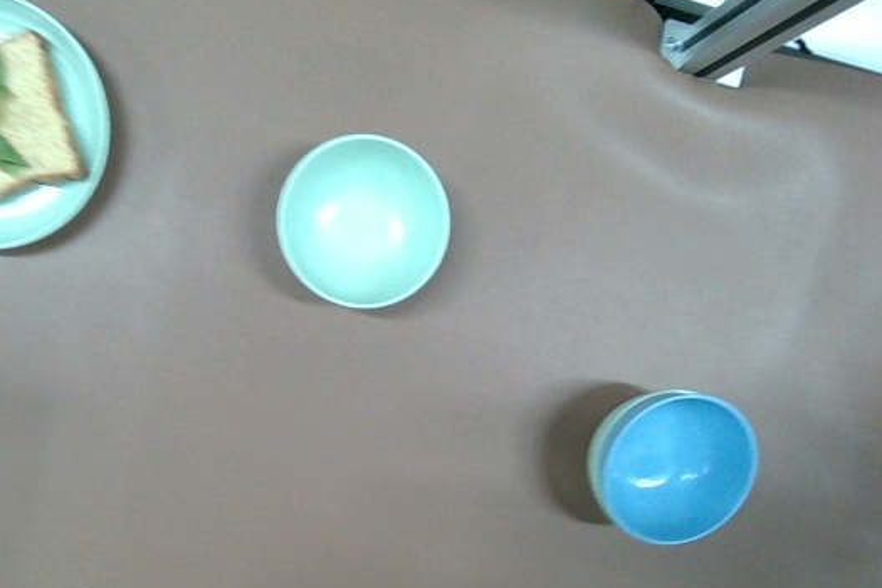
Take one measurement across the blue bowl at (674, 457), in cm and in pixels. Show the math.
Real span: about 14.4 cm
Opposite edges: (588, 467), (756, 467)
Span in the image = 756 - 588 = 168 px
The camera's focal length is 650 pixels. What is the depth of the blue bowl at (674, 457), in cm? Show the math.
Distance = focal length * real span / span in the image = 650 * 14.4 / 168 = 55.7 cm
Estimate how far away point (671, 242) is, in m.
0.589
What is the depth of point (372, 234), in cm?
55.9
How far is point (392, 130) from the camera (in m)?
0.559
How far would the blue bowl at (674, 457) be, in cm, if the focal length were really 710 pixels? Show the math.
Distance = focal length * real span / span in the image = 710 * 14.4 / 168 = 60.9 cm
